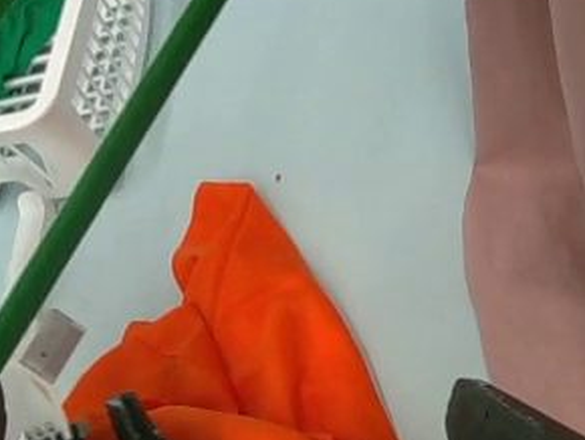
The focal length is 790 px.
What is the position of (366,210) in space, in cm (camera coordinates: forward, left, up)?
(61.2, -5.5, 0.6)

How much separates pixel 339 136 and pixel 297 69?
0.091m

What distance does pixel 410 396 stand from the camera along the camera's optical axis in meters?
0.525

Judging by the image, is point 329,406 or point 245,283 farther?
point 245,283

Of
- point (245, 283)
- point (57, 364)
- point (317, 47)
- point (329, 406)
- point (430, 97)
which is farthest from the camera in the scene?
point (317, 47)

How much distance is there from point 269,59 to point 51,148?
8.55 inches

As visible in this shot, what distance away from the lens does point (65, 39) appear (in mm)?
615

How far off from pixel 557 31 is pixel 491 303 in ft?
0.716

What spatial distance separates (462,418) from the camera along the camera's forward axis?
0.138 meters

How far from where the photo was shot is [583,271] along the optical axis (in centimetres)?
51.0

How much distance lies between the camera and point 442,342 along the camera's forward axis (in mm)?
537

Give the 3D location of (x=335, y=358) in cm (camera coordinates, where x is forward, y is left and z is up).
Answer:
(53.1, -2.9, -9.4)

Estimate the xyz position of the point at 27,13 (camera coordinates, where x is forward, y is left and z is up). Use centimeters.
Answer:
(78.5, 26.4, 20.4)

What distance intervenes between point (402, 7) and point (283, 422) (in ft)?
1.260

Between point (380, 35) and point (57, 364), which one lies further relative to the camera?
point (380, 35)

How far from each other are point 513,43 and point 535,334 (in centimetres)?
17.8

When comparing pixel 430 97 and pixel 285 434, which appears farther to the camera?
pixel 430 97

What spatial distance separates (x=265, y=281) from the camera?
1.860ft

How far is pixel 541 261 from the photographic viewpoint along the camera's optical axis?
0.523 meters

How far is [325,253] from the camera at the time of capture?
60.5 centimetres

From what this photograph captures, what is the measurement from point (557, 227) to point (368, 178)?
6.08 inches

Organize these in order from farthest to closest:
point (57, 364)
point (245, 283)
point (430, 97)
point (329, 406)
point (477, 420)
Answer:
1. point (430, 97)
2. point (245, 283)
3. point (329, 406)
4. point (57, 364)
5. point (477, 420)

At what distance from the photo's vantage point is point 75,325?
0.436m
